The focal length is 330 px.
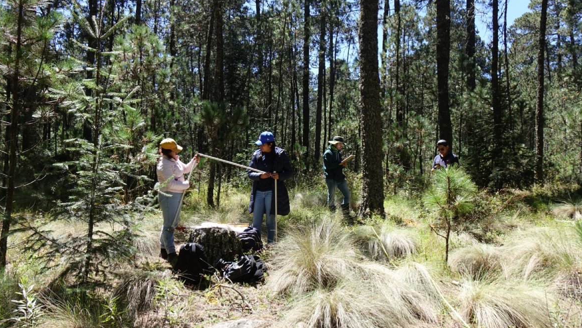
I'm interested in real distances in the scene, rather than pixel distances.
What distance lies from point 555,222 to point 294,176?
27.6ft

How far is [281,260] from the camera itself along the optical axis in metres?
4.39

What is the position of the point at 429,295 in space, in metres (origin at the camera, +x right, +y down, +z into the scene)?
(1.48, 1.41, 3.48)

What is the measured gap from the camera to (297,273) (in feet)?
12.3

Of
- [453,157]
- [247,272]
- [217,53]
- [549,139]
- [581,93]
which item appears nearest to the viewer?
[247,272]

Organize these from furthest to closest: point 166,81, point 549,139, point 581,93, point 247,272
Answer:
point 549,139 > point 581,93 > point 166,81 > point 247,272

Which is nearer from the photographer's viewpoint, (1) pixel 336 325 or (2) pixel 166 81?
(1) pixel 336 325

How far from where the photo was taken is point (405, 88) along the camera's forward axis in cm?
1774

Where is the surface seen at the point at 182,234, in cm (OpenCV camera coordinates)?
(-196, 128, 598)

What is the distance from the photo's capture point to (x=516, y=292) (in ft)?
10.3

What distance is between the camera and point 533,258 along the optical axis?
4.02 m

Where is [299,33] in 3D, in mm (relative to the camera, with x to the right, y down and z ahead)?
(491, -7205, 17915)

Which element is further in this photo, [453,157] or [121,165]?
[453,157]

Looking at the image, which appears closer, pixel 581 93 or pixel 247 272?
pixel 247 272

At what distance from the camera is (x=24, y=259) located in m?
4.10

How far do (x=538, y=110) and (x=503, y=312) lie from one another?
10960mm

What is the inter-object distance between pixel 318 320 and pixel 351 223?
354 centimetres

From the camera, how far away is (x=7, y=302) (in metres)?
2.91

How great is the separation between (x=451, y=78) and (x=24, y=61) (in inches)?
862

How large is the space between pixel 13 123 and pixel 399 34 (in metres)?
14.0

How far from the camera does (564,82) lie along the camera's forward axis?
21.1m

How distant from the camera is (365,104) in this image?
20.5 feet

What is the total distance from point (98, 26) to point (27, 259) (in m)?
2.56
